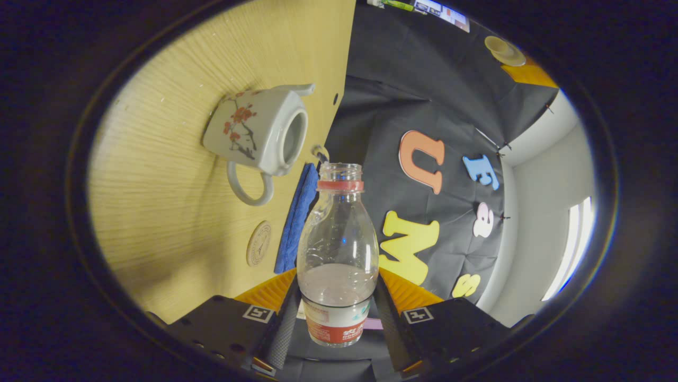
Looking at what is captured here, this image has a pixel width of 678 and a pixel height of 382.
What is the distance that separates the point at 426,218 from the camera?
771 mm

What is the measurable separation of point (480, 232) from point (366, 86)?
131.3cm

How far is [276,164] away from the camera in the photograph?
0.353 feet

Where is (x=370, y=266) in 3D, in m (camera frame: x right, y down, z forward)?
(0.020, 0.054, 0.106)

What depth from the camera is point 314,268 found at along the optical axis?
0.333 feet

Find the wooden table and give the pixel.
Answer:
(159, 201)

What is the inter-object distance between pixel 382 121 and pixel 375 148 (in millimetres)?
207

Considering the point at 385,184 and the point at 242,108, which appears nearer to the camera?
the point at 242,108

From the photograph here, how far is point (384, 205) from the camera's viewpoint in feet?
2.436

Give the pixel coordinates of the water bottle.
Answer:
[337, 254]

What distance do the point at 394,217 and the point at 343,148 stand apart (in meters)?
0.425

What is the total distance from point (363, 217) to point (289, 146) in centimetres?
9.0

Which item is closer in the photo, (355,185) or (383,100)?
(355,185)

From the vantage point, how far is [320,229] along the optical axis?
0.351ft

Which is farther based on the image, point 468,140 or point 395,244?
point 468,140

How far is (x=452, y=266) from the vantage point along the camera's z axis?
74.3 cm

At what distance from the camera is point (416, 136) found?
866 millimetres

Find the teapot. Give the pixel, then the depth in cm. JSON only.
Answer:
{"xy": [259, 130], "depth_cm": 8.7}

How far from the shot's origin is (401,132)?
0.845 m

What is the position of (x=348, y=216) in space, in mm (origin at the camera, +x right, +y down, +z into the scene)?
(6, 16, 109)
